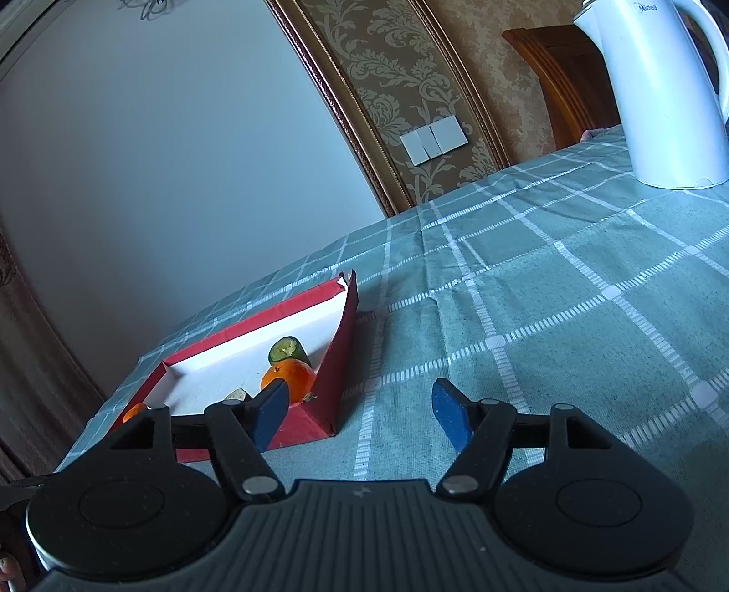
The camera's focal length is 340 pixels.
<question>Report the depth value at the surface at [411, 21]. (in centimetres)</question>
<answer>69.3</answer>
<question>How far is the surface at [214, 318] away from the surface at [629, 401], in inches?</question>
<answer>27.4</answer>
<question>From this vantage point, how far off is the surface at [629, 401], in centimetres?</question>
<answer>11.9</answer>
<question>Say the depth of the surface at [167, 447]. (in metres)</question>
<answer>0.064</answer>
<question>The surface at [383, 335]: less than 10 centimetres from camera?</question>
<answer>No</answer>
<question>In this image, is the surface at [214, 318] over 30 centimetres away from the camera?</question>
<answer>Yes</answer>
